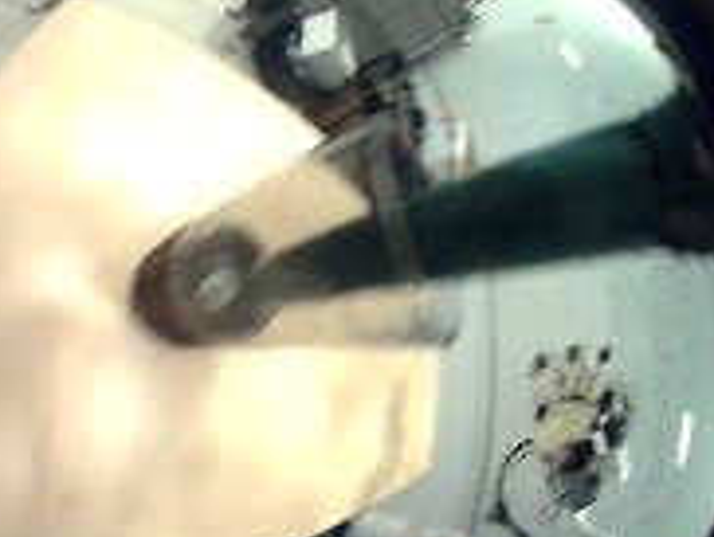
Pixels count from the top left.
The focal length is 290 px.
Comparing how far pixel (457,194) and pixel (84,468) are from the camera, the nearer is pixel (457,194).
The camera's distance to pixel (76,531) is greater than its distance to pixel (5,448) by 2.3 cm.
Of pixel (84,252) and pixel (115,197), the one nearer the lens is pixel (84,252).
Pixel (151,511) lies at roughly 17.4 cm from the camera.
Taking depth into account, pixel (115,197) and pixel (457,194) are 29.3 cm apart.
